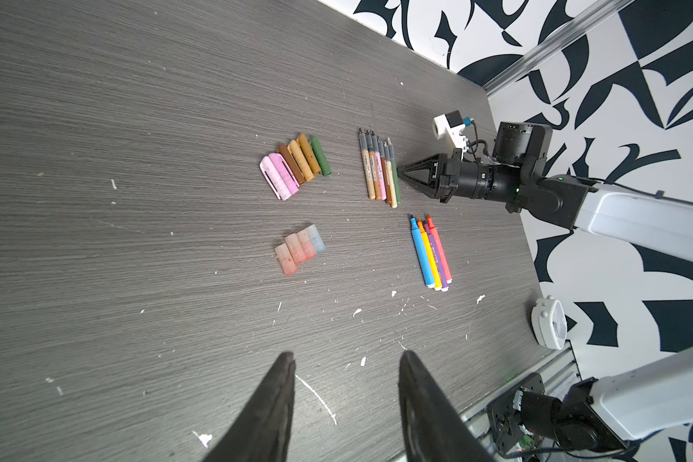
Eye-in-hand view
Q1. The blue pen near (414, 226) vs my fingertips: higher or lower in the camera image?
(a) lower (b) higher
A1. b

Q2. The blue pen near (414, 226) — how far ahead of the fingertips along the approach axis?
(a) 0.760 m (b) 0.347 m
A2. b

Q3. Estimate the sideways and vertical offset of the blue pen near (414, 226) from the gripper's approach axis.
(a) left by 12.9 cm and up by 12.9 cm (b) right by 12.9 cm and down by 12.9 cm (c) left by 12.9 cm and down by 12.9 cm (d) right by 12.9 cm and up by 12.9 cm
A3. b

